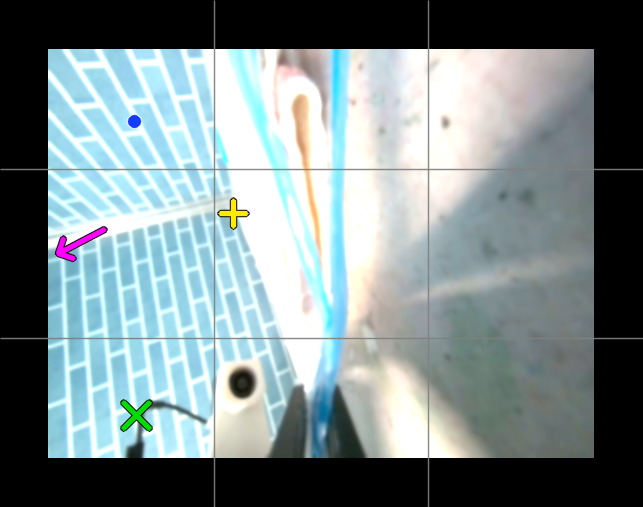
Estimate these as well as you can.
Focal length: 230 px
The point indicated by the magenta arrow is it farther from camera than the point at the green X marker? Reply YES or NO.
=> YES.
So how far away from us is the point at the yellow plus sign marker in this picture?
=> About 0.742 metres from the camera.
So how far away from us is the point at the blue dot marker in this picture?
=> Its depth is about 0.458 metres.
